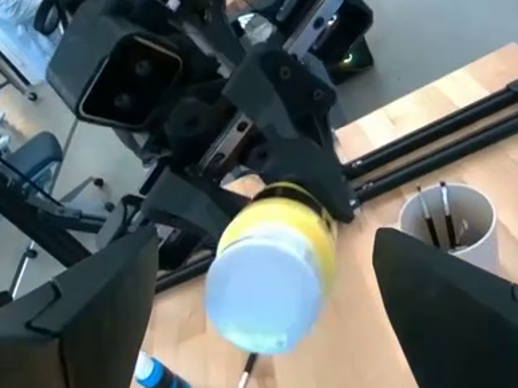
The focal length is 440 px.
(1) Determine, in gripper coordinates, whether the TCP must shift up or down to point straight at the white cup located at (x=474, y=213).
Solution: down
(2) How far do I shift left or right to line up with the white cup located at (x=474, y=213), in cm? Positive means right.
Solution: +22.7
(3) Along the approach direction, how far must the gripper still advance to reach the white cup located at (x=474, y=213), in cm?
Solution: 28.5
